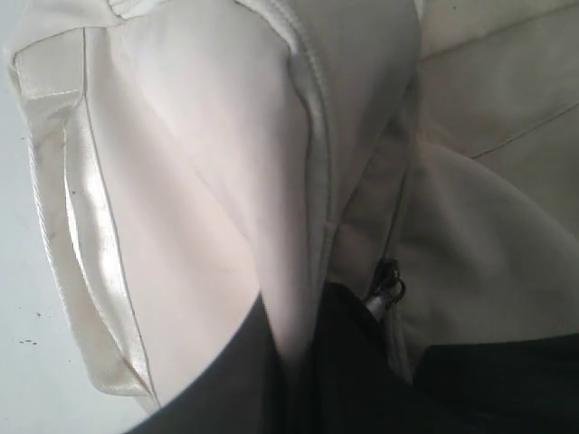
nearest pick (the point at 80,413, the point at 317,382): The point at 317,382.
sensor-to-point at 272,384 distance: 7.2cm.
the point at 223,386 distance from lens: 7.2cm.
